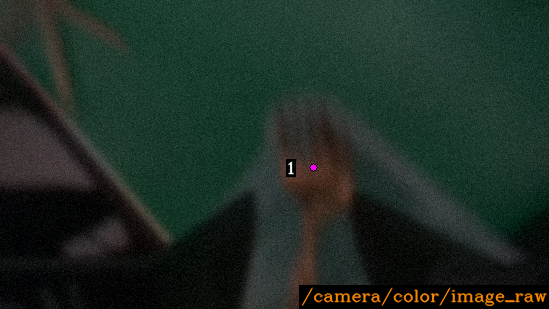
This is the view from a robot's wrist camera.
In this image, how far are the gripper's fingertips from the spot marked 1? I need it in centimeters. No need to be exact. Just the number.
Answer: 5
